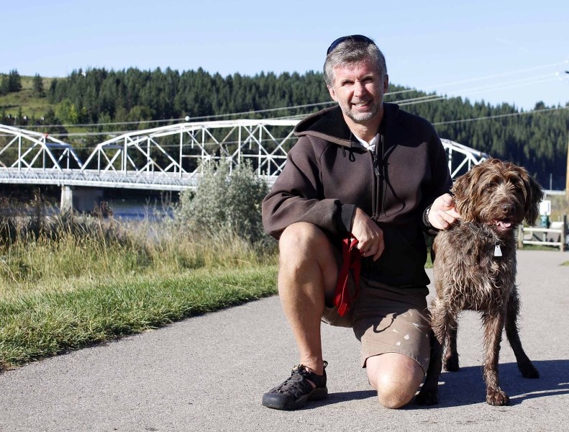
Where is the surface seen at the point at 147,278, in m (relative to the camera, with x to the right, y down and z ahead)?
(-1.70, 0.77, 9.15)

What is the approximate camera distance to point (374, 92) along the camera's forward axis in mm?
4637

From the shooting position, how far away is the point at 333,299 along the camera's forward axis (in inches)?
180

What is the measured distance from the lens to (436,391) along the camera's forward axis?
4352 mm

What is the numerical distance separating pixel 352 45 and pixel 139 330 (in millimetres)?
3126

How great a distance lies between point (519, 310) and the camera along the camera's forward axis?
16.1 ft

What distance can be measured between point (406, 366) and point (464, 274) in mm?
624

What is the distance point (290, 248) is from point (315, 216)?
25 centimetres

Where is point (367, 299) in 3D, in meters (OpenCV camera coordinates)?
(0.53, 0.53, 4.72)

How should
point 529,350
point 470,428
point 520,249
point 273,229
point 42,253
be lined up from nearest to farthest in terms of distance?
point 470,428
point 273,229
point 529,350
point 42,253
point 520,249

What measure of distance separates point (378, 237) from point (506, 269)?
763mm

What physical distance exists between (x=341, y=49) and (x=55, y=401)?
108 inches

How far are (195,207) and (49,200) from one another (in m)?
4.76

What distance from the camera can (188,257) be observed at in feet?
41.1

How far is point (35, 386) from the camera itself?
4.57m

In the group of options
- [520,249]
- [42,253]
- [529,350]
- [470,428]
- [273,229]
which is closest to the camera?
[470,428]

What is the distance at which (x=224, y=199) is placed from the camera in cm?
1845

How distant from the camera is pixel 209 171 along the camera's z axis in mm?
19516

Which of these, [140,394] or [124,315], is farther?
[124,315]

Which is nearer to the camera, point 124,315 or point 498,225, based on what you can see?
point 498,225

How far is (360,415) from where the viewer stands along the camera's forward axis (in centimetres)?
410

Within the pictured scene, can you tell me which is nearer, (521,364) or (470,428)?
(470,428)

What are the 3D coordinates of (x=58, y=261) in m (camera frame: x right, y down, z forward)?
(-3.32, 0.66, 10.90)
